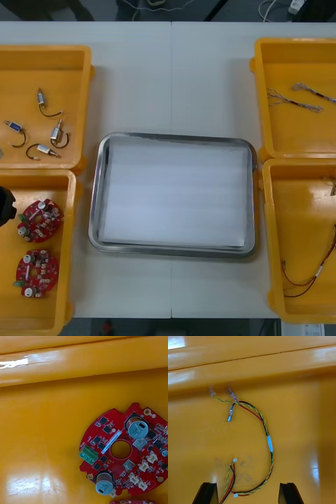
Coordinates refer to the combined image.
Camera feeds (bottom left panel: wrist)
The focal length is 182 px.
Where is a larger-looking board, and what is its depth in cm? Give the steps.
Location: (127, 450)
Opposite edges: (90, 480), (166, 422)
Size in the image = √((166 − 90)² + (480 − 422)²) = 96 px
Physical size ≈ 9.2 cm
Depth = focal length × physical size ÷ size in the image = 182 × 9.2 ÷ 96 = 17.4 cm
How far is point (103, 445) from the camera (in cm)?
17.2
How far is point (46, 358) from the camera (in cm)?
8.8
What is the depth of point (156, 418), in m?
0.160
